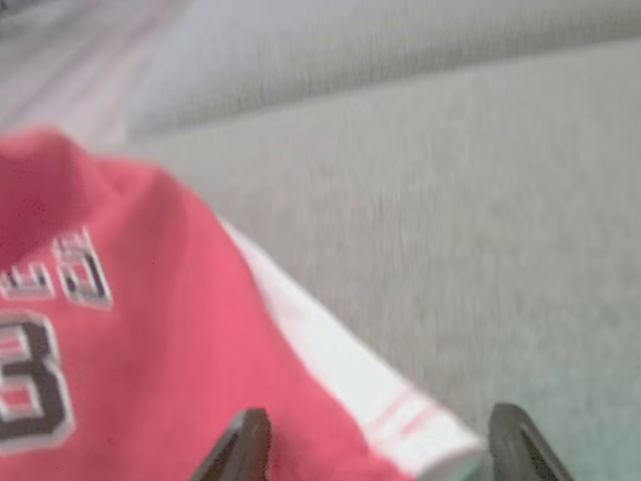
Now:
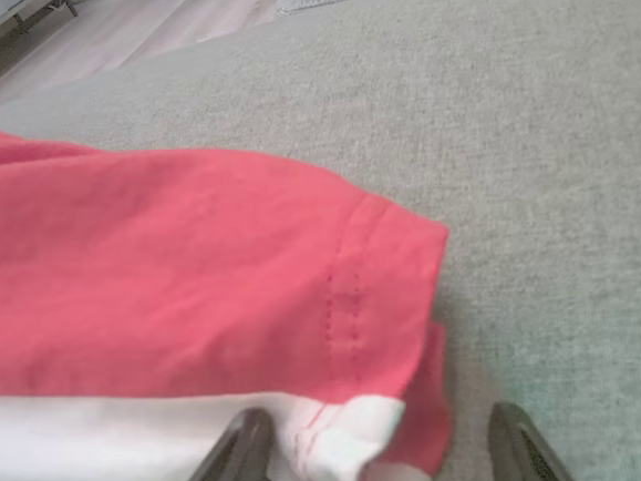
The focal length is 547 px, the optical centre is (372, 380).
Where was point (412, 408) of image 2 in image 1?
moved
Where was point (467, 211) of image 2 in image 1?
out of view
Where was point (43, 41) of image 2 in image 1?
out of view
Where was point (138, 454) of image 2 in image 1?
out of view
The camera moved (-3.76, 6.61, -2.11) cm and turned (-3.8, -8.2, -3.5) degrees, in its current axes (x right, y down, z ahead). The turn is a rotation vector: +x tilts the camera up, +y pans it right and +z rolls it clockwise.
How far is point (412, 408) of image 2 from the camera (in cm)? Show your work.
Match in image 1: it moved, so can't triangulate
Depth by eye ~ 9.7 cm
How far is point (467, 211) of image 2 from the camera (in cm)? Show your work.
Match in image 1: out of view, so can't triangulate
Depth by eye ~ 13.2 cm
